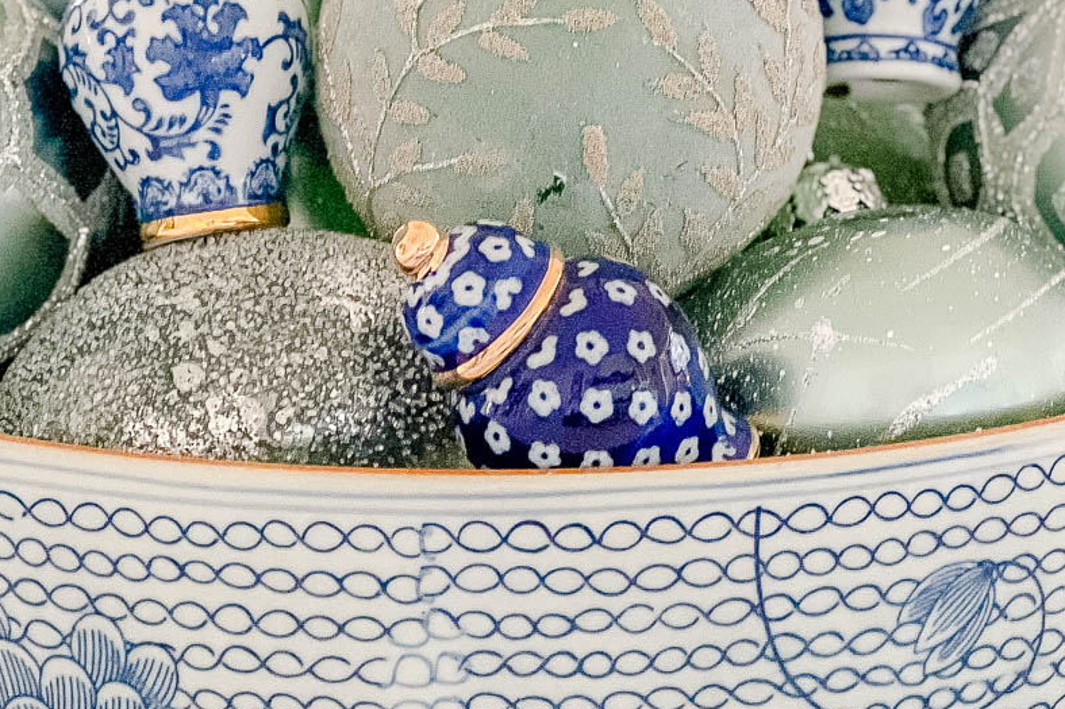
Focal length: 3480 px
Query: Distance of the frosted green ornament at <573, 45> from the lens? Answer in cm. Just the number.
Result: 56.2
